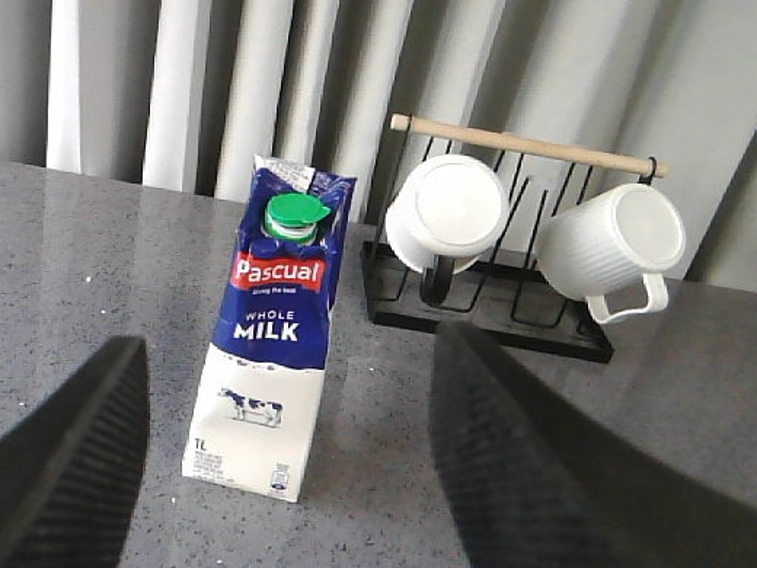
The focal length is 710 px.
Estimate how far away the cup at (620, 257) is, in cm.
58.2
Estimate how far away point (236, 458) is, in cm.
44.3
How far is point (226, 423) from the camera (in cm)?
43.0
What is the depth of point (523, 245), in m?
0.783
